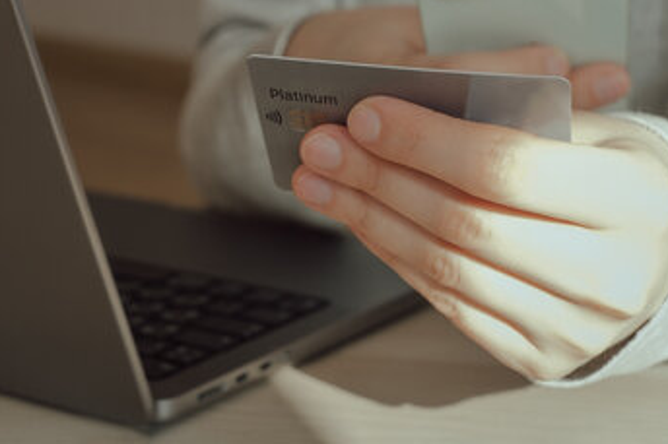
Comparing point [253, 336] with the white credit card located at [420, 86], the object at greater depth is point [253, 336].
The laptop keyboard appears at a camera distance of 22.0 inches.
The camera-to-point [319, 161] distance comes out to 18.3 inches.
